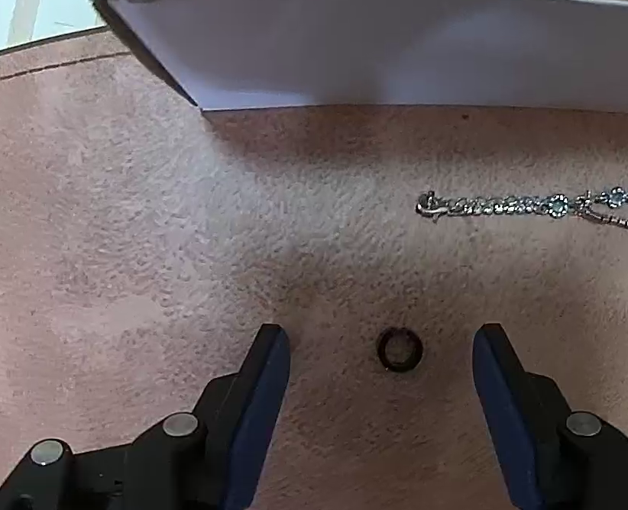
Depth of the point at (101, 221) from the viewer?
About 13.5 cm.
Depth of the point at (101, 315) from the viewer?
About 13.6 cm.
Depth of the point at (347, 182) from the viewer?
About 13.4 cm.
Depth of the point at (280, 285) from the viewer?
About 13.5 cm.
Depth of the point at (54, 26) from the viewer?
About 13.4 cm.
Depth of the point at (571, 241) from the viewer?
About 13.3 cm.
